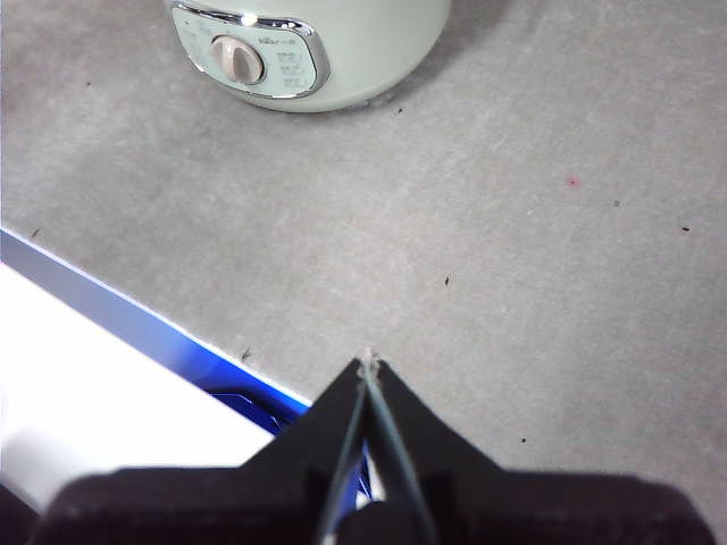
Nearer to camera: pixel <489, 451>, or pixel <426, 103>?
Pixel <489, 451>
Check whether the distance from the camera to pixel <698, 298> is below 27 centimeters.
No
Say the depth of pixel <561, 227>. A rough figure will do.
Approximately 40 centimeters
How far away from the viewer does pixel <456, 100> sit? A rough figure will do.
Approximately 45 centimeters
